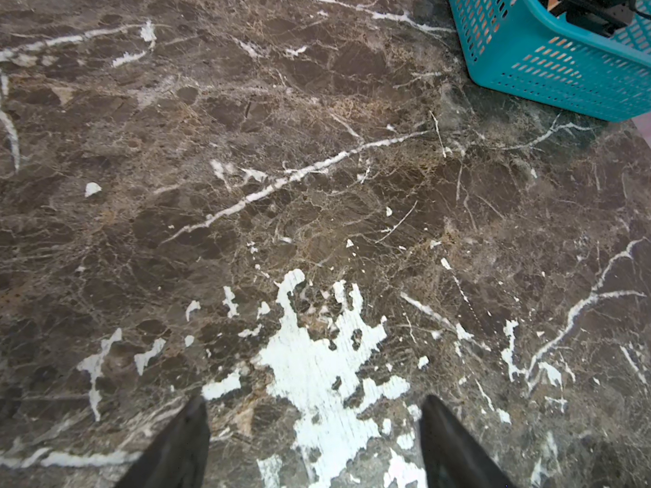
### What's the depth of the point at (65, 354) in this frame?
a) 7.1 inches
b) 10.7 inches
a

### Compared with the teal basket at (563, 65), is the point at (294, 353) farther from the camera?
a) No
b) Yes
a

### From where this photo was taken, how far away is the point at (616, 386)?
a) 3.0 inches
b) 6.3 inches
c) 13.1 inches
c

### Looking at this photo, is the point at (293, 362) or the point at (537, 426) farther from where the picture was taken?
a) the point at (537, 426)
b) the point at (293, 362)
a

